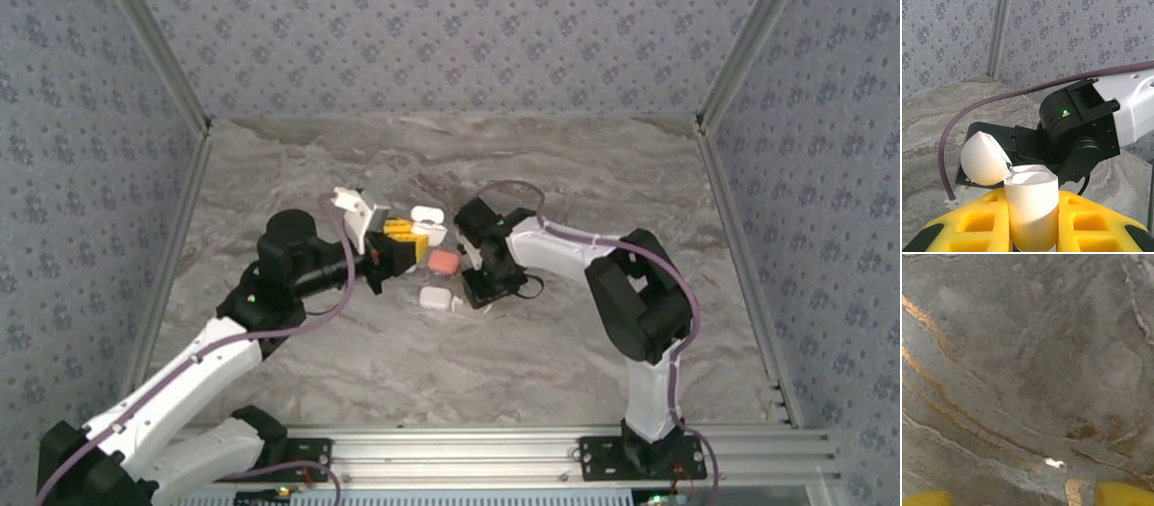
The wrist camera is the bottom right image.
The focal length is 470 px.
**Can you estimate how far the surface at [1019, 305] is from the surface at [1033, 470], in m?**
The real-world distance between the surface at [1033, 470] and the surface at [1019, 305] is approximately 0.033m.

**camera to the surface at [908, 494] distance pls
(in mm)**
From the viewpoint of this photo, the surface at [908, 494] is 99mm away.

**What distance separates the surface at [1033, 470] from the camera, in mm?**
The camera sees the surface at [1033, 470] at a depth of 95mm.

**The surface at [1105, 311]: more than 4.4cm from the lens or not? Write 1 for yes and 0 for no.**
1

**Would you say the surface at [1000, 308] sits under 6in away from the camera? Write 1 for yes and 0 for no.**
1

